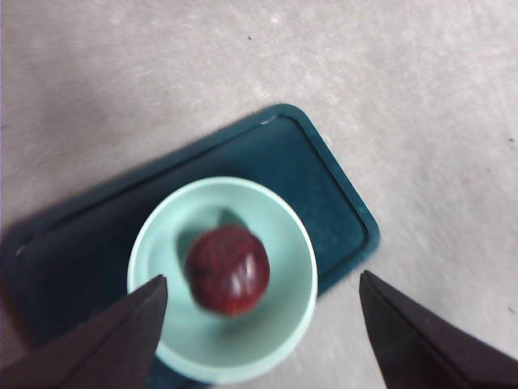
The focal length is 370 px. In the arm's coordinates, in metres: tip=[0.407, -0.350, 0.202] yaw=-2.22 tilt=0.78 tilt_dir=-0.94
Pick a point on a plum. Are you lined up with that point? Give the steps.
Plum: at (227, 270)
Where the gripper would land if lowered straight down: (212, 313)
Gap right in the image ~ 0.007 m
Gap up in the image ~ 0.025 m
Image right, in the arm's axes = (cos(yaw), sin(yaw)) = (cos(-2.22), sin(-2.22)) = (-0.605, -0.797)
Image up, in the arm's axes = (-sin(yaw), cos(yaw)) = (0.797, -0.605)
Move = gap right * image right + gap up * image up = 0.007 * (-0.605, -0.797) + 0.025 * (0.797, -0.605) = (0.016, -0.021) m
New position = tip + move = (0.407, -0.350) + (0.016, -0.021) = (0.423, -0.371) m
Length of the move = sqrt(0.016**2 + (-0.021)**2) = 0.026 m
Lined up (within 0.02 m)? 0.026 >= 0.02, so no
